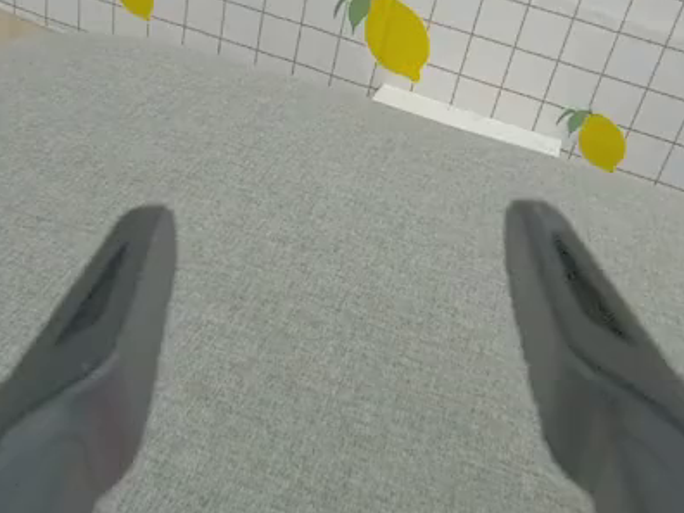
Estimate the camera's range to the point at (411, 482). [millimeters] 249 millimeters.
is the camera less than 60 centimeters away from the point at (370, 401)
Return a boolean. True
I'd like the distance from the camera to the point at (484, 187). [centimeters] 39.9 centimeters.
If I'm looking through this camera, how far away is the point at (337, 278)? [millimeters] 315 millimeters.
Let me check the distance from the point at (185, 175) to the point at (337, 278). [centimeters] 8.9 centimeters.
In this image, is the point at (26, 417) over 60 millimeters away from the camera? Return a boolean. True
